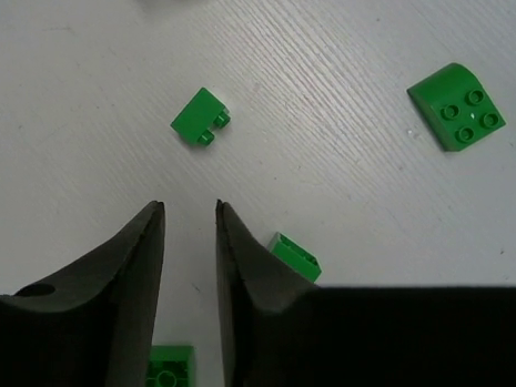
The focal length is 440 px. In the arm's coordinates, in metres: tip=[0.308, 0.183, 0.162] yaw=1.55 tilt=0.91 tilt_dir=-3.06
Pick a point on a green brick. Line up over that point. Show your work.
Green brick: at (282, 246)
Going straight down, the gripper lands at: (225, 192)
Error right in the picture ≈ 0.038 m
Error up in the picture ≈ -0.032 m
Picture right, in the arm's axes = (cos(yaw), sin(yaw)) = (cos(1.55), sin(1.55)) = (0.021, 1.000)
Picture up, in the arm's axes = (-sin(yaw), cos(yaw)) = (-1.000, 0.021)
Move = error right * picture right + error up * picture up = 0.038 * (0.021, 1.000) + (-0.032) * (-1.000, 0.021) = (0.033, 0.037) m
Goal = tip + move = (0.308, 0.183) + (0.033, 0.037) = (0.341, 0.220) m
Distance to move = sqrt(0.033^2 + 0.037^2) = 0.050 m
Lined up before moving (within 0.02 m)? 0.050 >= 0.02, so no
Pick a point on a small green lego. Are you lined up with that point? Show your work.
Small green lego: at (449, 99)
Going straight down, the gripper lands at: (225, 192)
Error right in the picture ≈ 0.137 m
Error up in the picture ≈ 0.059 m
Picture right, in the arm's axes = (cos(yaw), sin(yaw)) = (cos(1.55), sin(1.55)) = (0.021, 1.000)
Picture up, in the arm's axes = (-sin(yaw), cos(yaw)) = (-1.000, 0.021)
Move = error right * picture right + error up * picture up = 0.137 * (0.021, 1.000) + 0.059 * (-1.000, 0.021) = (-0.056, 0.138) m
Goal = tip + move = (0.308, 0.183) + (-0.056, 0.138) = (0.252, 0.321) m
Distance to move = sqrt((-0.056)^2 + 0.138^2) = 0.149 m
Lined up (within 0.02 m)? 0.149 >= 0.02, so no
